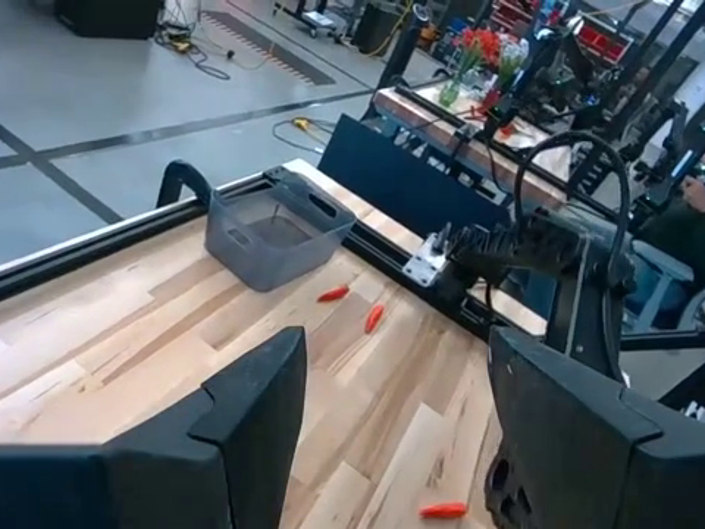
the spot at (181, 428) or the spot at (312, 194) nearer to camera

the spot at (181, 428)

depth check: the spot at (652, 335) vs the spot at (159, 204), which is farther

the spot at (159, 204)

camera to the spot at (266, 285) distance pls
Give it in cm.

roughly 63.0 centimeters

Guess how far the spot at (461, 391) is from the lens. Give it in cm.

roughly 64.5 centimeters

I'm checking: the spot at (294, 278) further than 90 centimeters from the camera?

no

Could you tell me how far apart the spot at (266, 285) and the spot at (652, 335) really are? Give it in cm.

roughly 53.5 centimeters

